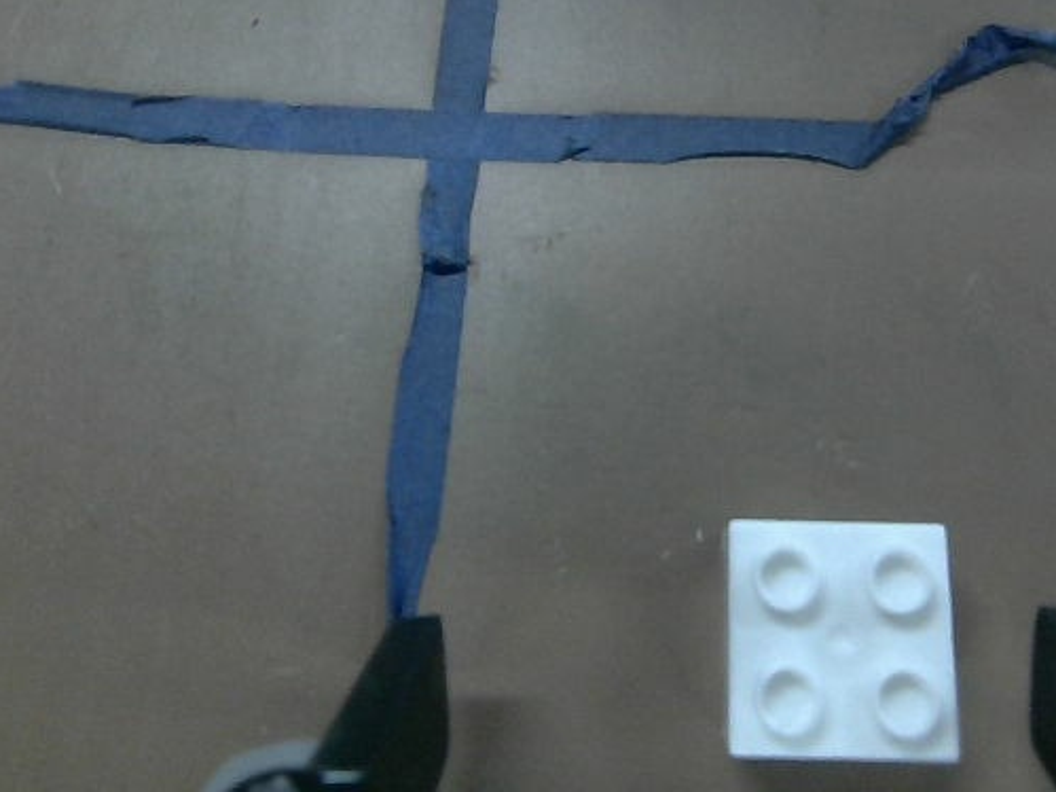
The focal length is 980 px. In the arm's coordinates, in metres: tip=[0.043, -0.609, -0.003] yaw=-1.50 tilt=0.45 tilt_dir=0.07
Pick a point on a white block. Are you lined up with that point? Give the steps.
White block: pixel (841, 670)
Going straight down, the gripper lands at: (734, 645)
Gap right in the image ≈ 0.014 m
Gap up in the image ≈ -0.004 m
Image right, in the arm's axes = (cos(yaw), sin(yaw)) = (cos(-1.50), sin(-1.50)) = (0.071, -0.997)
Image up, in the arm's axes = (-sin(yaw), cos(yaw)) = (0.997, 0.071)
Move = gap right · image right + gap up · image up = 0.014 · (0.071, -0.997) + (-0.004) · (0.997, 0.071) = (-0.003, -0.014) m
New position = tip + move = (0.043, -0.609) + (-0.003, -0.014) = (0.040, -0.623) m
Distance to move = √((-0.003)² + (-0.014)²) = 0.014 m
Lined up (within 0.02 m)? 0.014 < 0.02, so yes
